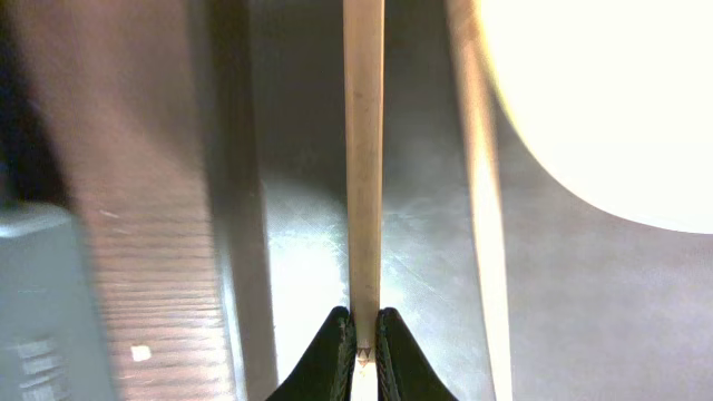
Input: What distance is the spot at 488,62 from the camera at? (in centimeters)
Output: 12
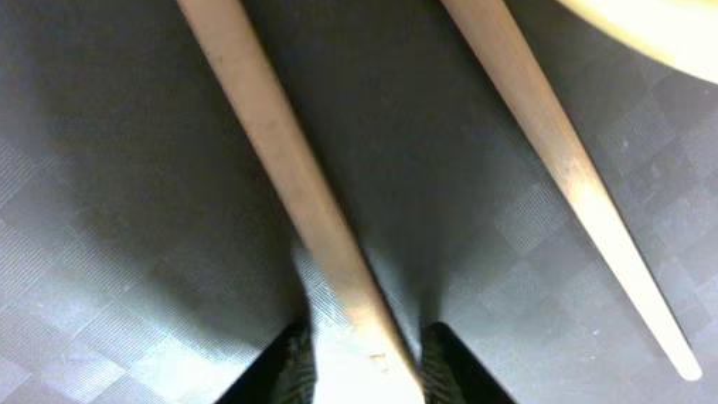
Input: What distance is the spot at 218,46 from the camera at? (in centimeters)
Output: 7
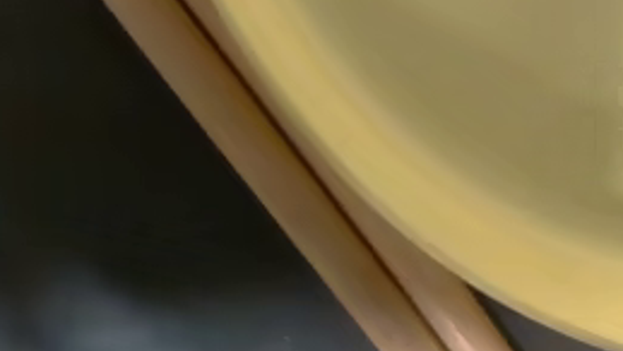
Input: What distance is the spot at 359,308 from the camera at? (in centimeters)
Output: 11
